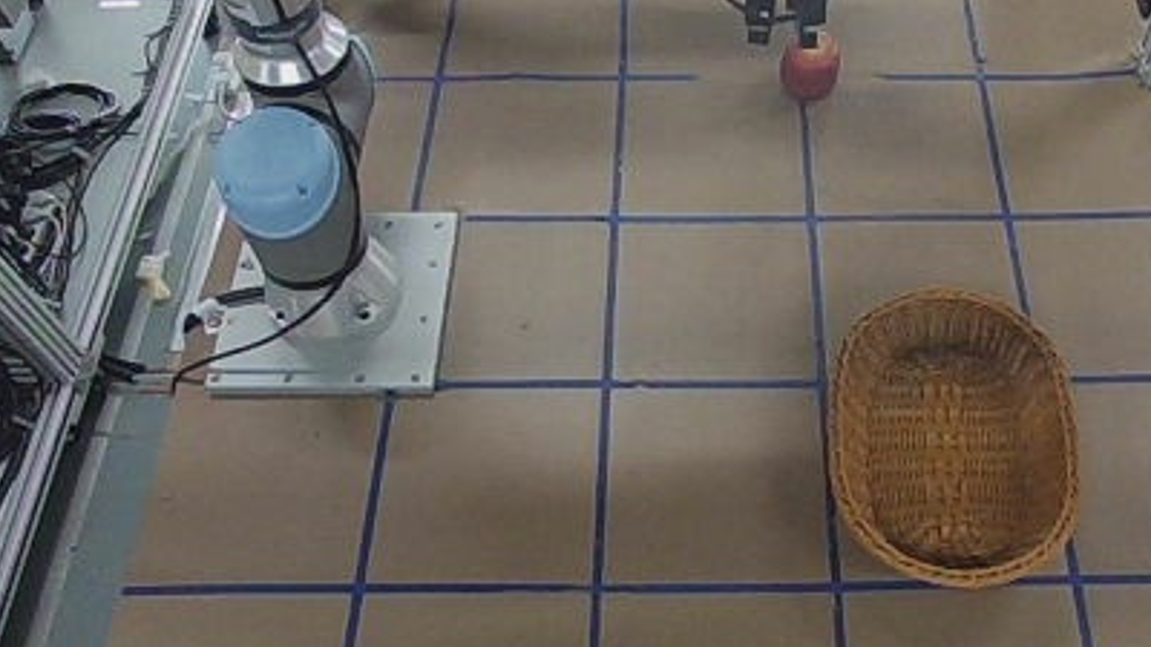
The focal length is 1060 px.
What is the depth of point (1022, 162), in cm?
134.4
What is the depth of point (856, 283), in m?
1.252
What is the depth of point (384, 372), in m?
1.177
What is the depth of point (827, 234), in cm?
128.5
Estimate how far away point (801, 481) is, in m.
1.119
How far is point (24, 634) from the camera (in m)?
1.870
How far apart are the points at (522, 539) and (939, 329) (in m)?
0.510
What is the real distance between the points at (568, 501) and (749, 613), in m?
0.224
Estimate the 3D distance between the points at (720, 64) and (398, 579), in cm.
81.1
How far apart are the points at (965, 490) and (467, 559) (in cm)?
51.4
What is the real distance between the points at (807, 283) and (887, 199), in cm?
16.2
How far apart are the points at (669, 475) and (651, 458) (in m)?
0.027
